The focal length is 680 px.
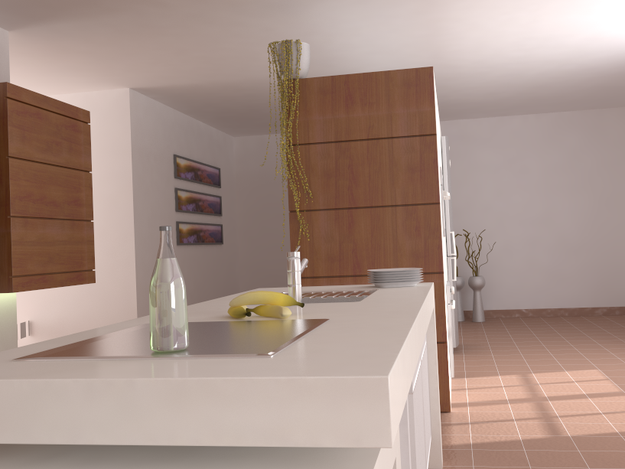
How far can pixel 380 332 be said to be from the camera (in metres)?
1.42

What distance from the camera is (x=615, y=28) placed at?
4969mm

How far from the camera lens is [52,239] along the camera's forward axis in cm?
426

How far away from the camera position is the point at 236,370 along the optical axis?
1.05m

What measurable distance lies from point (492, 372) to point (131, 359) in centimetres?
418

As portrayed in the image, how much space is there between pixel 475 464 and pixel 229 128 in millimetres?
6163

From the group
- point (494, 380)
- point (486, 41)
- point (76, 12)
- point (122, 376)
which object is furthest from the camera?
point (486, 41)

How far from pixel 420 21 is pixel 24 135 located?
8.76 feet

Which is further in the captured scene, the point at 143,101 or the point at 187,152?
the point at 187,152

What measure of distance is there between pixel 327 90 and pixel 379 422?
3294 mm

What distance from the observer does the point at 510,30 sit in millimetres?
4926

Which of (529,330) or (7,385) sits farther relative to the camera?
(529,330)

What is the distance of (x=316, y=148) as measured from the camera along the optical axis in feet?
13.3

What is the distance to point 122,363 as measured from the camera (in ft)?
3.85

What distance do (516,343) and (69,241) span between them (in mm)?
4039

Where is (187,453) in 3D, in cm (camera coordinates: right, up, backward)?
(-21, -37, -115)

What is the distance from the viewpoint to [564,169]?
824cm

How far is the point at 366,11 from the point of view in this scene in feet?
14.4

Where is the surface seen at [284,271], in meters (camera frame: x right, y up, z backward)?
(-0.36, -0.49, -8.95)

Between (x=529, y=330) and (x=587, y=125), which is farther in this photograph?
(x=587, y=125)

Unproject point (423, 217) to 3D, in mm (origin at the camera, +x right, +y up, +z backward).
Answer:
(643, 98, -3921)

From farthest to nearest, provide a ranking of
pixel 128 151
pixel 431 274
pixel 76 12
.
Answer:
pixel 128 151 > pixel 76 12 > pixel 431 274

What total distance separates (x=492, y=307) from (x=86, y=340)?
747 cm
